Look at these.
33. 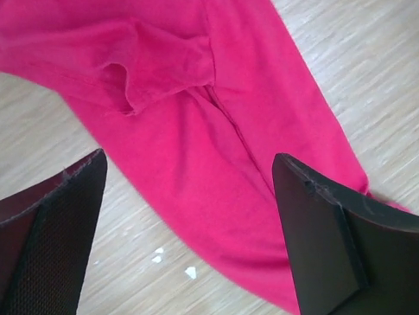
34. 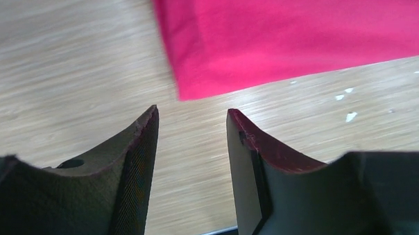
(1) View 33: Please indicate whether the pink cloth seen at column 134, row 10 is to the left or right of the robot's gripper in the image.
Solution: left
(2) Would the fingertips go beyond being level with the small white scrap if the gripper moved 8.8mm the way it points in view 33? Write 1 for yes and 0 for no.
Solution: 0
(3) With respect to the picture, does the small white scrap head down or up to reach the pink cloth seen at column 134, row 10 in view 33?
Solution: up
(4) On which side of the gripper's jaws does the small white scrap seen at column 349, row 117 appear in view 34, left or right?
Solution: right
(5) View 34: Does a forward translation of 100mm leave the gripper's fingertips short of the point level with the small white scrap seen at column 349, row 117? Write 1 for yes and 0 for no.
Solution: 0
